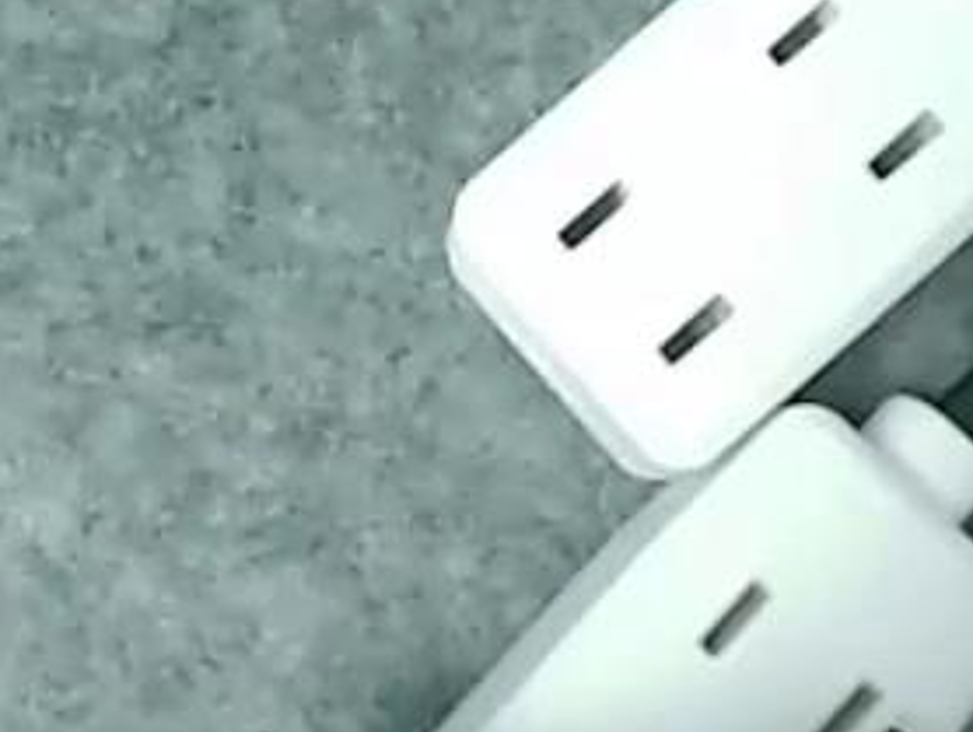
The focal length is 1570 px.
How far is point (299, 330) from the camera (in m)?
0.134
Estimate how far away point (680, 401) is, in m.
0.126
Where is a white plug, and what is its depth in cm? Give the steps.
Location: (747, 183)
Opposite edges: (679, 2), (919, 280)
Size in pixels = √((919 - 679)² + (280 - 2)²) = 367 px
Real size ≈ 2.9 cm
Distance from the camera = focal length · real size / size in pixels = 1570 · 2.9 / 367 = 12.4 cm
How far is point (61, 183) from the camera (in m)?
0.134
